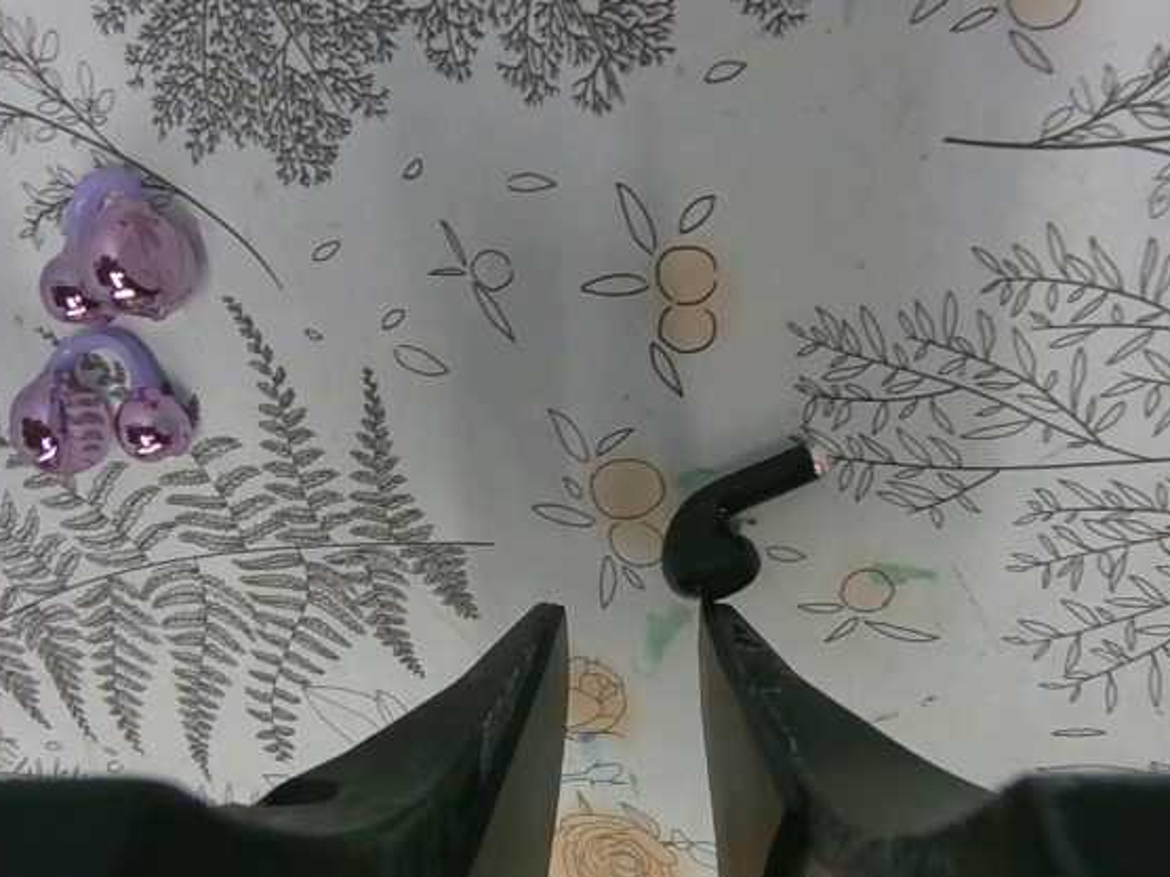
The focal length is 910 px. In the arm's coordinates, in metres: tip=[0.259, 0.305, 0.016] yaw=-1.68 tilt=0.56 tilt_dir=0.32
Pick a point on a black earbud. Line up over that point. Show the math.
Black earbud: at (712, 556)
Where the gripper would land: (651, 594)
Error right in the image ≈ 0.012 m
Error up in the image ≈ 0.010 m
Image right, in the arm's axes = (cos(yaw), sin(yaw)) = (cos(-1.68), sin(-1.68)) = (-0.109, -0.994)
Image up, in the arm's axes = (-sin(yaw), cos(yaw)) = (0.994, -0.109)
Move = error right · image right + error up · image up = 0.012 · (-0.109, -0.994) + 0.010 · (0.994, -0.109) = (0.009, -0.013) m
New position = tip + move = (0.259, 0.305) + (0.009, -0.013) = (0.268, 0.292) m
Length of the move = √(0.009² + (-0.013)²) = 0.016 m
Lined up already (within 0.02 m)? 0.016 < 0.02, so yes
